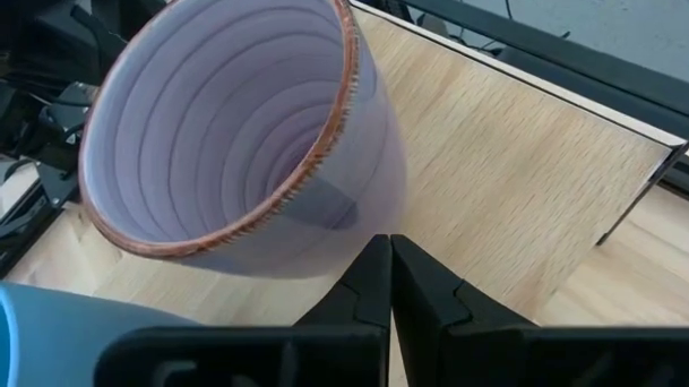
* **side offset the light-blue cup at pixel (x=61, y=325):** Left: 93 mm.
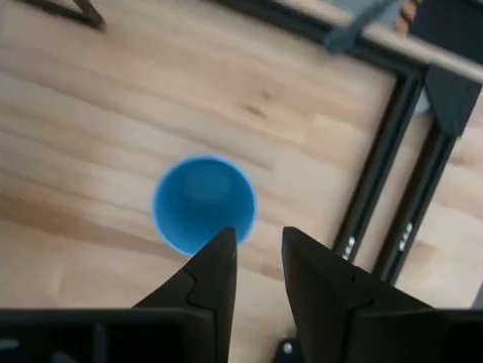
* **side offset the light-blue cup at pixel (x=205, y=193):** Left: 33 mm.
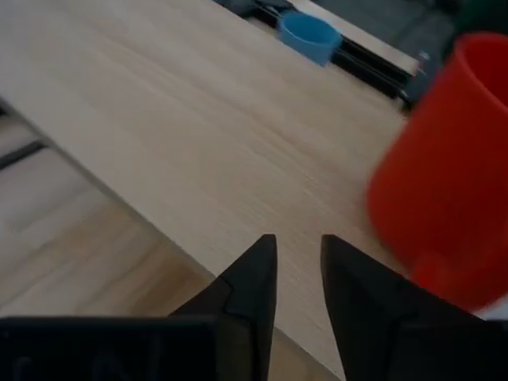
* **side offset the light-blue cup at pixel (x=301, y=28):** Right: 30 mm.
